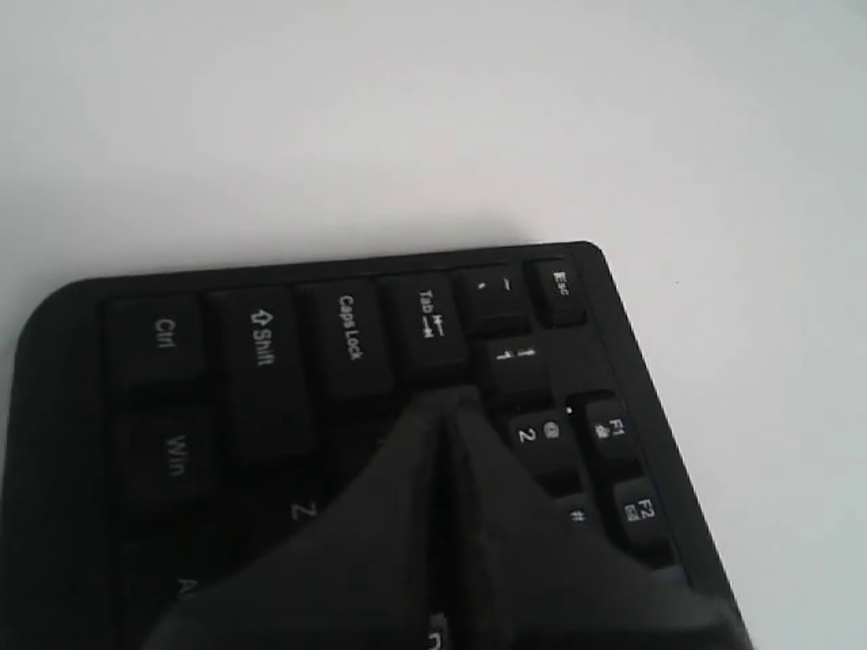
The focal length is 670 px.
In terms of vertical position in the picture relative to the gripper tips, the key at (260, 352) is further up.
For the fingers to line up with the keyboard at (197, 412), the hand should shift 0.05 meters left.
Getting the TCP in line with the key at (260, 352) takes 0.04 meters left and 0.01 meters up.
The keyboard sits 0.13 meters from the camera.
